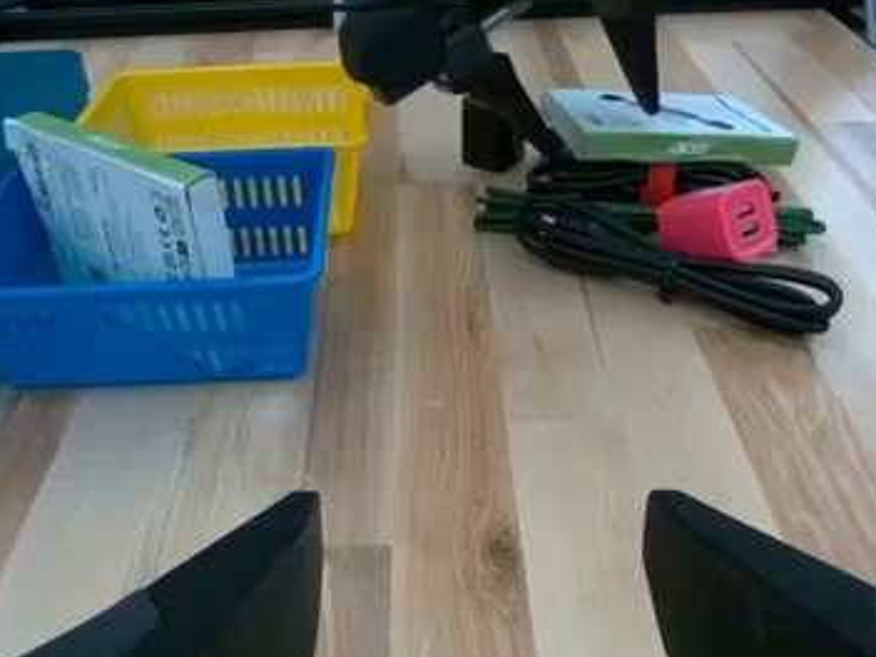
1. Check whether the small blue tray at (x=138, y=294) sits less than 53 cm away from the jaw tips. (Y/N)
Y
